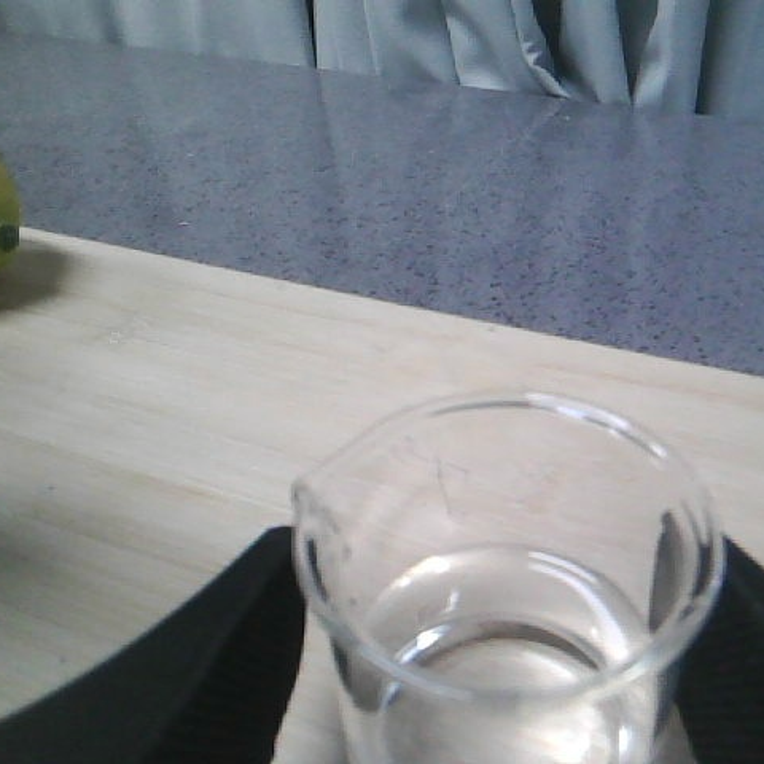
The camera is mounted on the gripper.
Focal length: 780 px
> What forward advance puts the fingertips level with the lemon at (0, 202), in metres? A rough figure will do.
Estimated 0.15 metres.
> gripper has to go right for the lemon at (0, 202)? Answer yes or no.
No
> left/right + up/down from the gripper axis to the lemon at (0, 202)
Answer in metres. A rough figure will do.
It's 0.15 metres to the left and 0.03 metres up.
